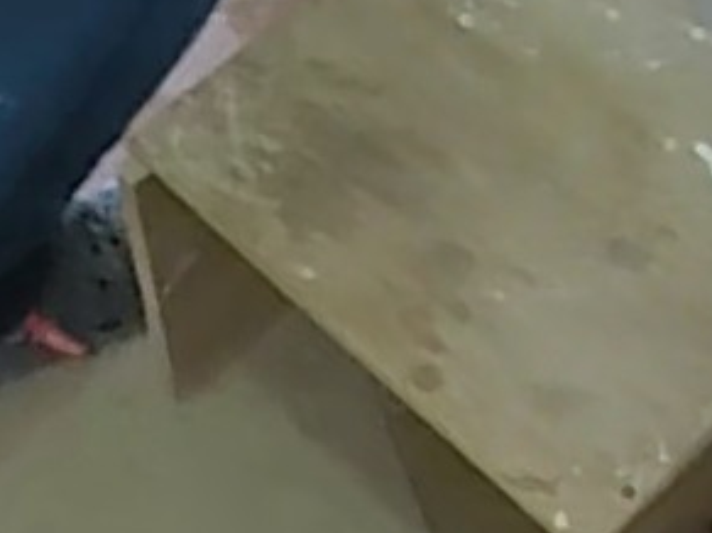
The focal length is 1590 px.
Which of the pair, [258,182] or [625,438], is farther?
[258,182]

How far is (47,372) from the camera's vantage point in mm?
1177

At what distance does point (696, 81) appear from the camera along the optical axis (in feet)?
3.027

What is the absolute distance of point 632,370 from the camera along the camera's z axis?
0.831m

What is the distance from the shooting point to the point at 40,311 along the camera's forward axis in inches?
45.32

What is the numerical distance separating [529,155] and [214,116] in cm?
18.2

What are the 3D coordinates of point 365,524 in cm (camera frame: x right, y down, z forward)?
(0.7, 18.6, 113.8)

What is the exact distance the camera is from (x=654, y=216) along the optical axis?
0.875 metres

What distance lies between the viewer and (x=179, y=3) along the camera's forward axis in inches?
39.01

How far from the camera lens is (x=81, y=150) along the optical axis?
3.360 ft

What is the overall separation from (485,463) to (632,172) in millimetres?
190

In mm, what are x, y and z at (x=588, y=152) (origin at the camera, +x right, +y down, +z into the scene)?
(130, -63, 893)

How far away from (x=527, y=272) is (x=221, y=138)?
0.193 metres

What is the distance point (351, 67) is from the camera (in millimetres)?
936

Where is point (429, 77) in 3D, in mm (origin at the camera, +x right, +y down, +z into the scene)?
(43, -109, 928)

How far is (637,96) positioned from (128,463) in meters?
0.463

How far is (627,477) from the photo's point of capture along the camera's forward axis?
809 mm

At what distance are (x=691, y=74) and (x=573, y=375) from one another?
206 millimetres

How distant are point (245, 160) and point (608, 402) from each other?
24.9cm
